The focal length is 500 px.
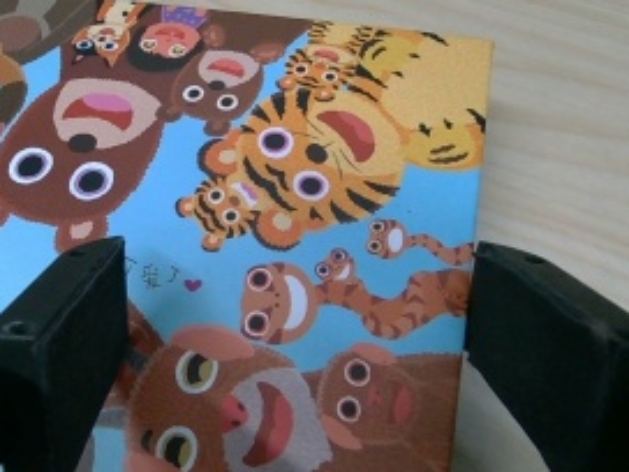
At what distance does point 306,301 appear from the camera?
0.318ft

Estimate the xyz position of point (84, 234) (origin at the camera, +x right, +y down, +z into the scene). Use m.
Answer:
(-0.049, 0.000, 0.102)

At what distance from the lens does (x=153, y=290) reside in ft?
0.317

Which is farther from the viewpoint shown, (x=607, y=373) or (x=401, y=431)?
(x=401, y=431)

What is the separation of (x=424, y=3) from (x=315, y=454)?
0.165 m

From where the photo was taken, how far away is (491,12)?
0.608 ft

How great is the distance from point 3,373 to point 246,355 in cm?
4.3

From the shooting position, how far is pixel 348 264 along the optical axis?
0.101 meters

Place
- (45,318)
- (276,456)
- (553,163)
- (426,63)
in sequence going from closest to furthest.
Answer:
(45,318)
(276,456)
(426,63)
(553,163)

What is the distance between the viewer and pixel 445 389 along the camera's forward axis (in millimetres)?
91

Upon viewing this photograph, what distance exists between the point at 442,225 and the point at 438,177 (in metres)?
0.012

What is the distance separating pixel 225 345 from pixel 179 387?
0.011 metres

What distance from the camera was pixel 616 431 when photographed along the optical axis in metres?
0.068

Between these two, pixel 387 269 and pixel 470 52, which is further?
pixel 470 52

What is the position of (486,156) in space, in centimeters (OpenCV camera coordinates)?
(5.0, -2.4, 15.7)

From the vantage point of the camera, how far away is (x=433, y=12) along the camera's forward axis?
187 mm

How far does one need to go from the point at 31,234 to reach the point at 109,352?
0.129 ft

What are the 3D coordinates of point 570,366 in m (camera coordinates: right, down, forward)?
(0.034, 0.018, 0.072)

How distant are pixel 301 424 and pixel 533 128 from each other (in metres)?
0.119

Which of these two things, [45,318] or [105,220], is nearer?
[45,318]

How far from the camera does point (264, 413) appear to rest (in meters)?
0.088

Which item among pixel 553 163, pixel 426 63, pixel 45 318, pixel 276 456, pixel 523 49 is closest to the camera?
pixel 45 318

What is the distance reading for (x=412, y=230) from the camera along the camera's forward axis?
4.11 inches
